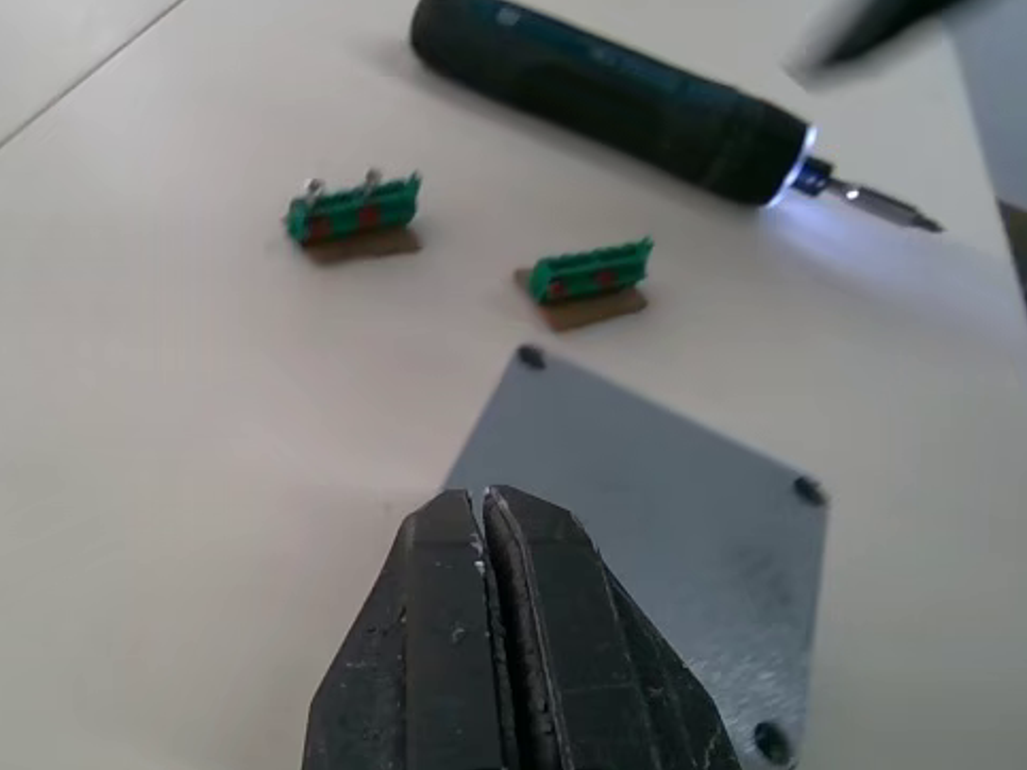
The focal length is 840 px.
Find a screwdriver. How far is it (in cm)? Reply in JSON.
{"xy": [717, 137], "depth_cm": 31.3}
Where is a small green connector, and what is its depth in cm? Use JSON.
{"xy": [602, 271], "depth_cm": 27.0}
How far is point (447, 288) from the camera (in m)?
0.271
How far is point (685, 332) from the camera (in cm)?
28.1
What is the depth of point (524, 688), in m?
0.064
